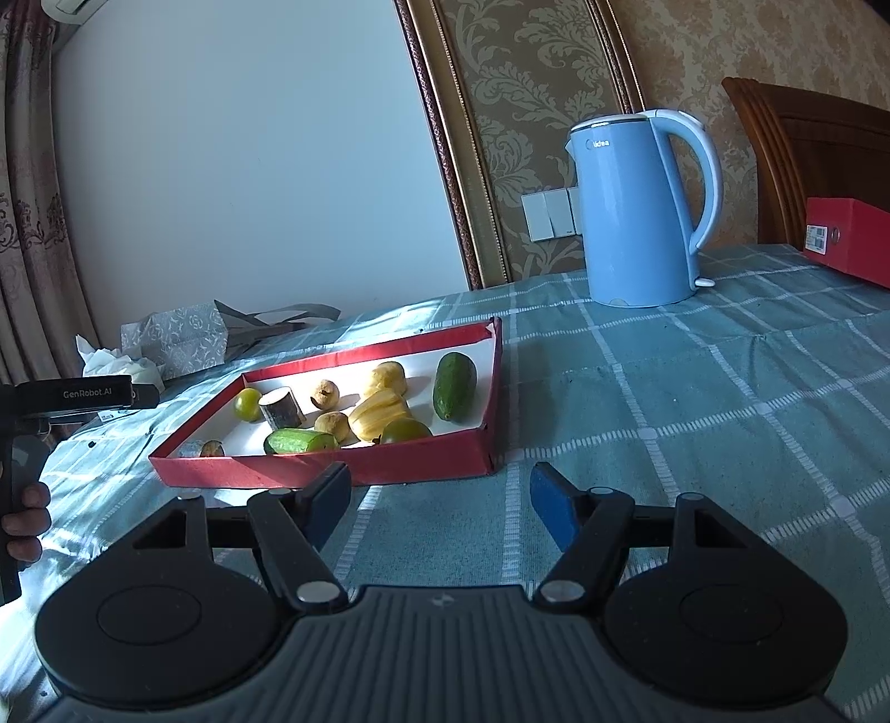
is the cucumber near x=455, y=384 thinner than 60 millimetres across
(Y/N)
Y
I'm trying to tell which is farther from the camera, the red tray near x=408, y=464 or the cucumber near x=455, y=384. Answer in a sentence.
Between the red tray near x=408, y=464 and the cucumber near x=455, y=384, the greater distance from the camera belongs to the cucumber.
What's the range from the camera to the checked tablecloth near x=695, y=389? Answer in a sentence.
The checked tablecloth near x=695, y=389 appears at a camera distance of 0.264 metres.
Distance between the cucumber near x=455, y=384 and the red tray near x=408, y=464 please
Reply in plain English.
Straight-line distance, the cucumber near x=455, y=384 to the red tray near x=408, y=464: 0.082 metres.
